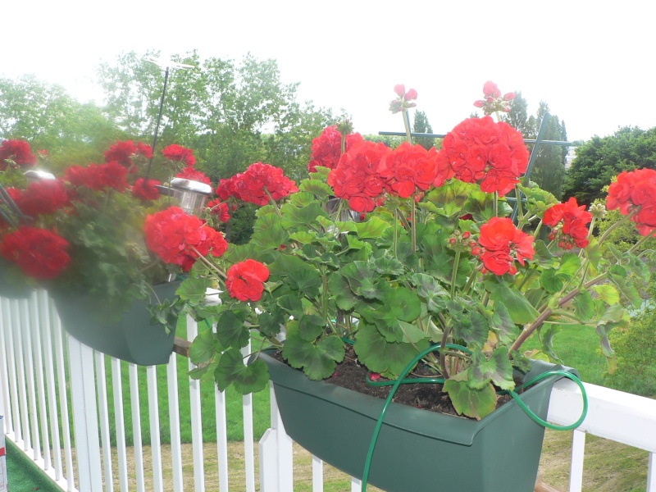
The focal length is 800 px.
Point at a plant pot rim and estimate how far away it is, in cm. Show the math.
Pixel: (408, 413)
Edges: (273, 381), (576, 371)
Size in pixels = √((576 - 273)² + (381 - 371)²) = 303 px
True size ≈ 51.2 cm
Distance = focal length · true size / size in pixels = 800 · 51.2 / 303 = 135.2 cm
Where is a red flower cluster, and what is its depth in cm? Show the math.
Pixel: (486, 153)
Edges: (446, 135), (525, 171)
Size in pixels = √((525 - 446)² + (171 - 135)²) = 87 px
True size ≈ 15.0 cm
Distance = focal length · true size / size in pixels = 800 · 15.0 / 87 = 137.9 cm
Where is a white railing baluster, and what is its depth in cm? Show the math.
Pixel: (50, 380)
Edges: (42, 289), (58, 478)
Size in pixels = √((58 - 42)² + (478 - 289)²) = 190 px
True size ≈ 80.1 cm
Distance = focal length · true size / size in pixels = 800 · 80.1 / 190 = 337.3 cm
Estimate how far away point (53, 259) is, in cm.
173.3
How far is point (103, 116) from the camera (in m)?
1.698
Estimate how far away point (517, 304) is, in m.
1.411
